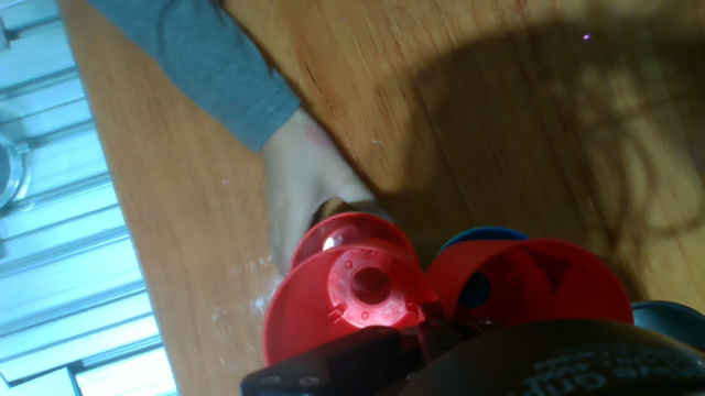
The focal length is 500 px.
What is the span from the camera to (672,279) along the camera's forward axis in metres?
0.39

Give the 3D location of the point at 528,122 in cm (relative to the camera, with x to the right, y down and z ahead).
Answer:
(13.4, -6.2, 39.7)

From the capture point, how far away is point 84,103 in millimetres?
397

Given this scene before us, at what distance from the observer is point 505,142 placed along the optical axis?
1.299 feet

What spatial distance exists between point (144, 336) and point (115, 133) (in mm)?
161

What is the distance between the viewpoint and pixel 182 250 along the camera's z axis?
391mm

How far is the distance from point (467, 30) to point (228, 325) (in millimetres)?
300

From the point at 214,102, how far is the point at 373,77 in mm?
125

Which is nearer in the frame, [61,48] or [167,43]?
[167,43]

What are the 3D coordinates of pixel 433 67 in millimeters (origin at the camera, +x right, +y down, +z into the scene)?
(59, -106, 399)

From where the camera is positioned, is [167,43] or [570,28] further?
[570,28]

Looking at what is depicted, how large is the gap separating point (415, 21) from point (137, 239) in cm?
28.0

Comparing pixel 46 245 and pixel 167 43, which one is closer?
pixel 167 43

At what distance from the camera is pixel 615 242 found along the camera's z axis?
39.2 cm

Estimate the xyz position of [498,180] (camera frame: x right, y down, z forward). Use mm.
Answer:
(110, -15, 394)

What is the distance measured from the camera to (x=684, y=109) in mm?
399

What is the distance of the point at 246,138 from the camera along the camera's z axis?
379mm

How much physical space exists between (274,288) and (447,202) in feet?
0.50

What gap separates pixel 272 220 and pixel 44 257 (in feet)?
0.60

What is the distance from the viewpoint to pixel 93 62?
397 mm

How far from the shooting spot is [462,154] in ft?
1.30
